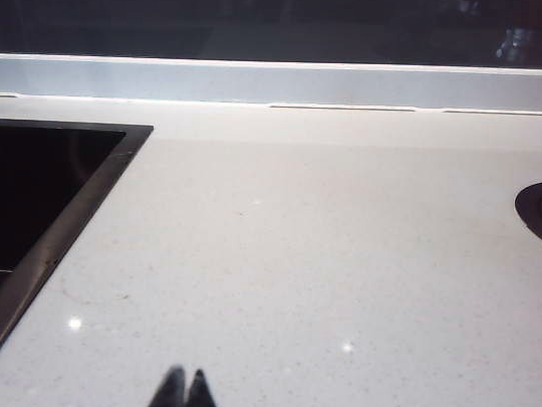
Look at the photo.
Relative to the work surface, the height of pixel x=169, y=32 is 8.6 centimetres.
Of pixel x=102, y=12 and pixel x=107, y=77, pixel x=102, y=12 is higher.
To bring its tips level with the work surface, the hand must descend 10.3 centimetres.
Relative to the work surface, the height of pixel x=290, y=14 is 11.2 centimetres.
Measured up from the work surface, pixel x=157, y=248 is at 0.0 centimetres.
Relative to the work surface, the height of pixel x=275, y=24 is 9.9 centimetres.
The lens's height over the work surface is 18.2 centimetres.
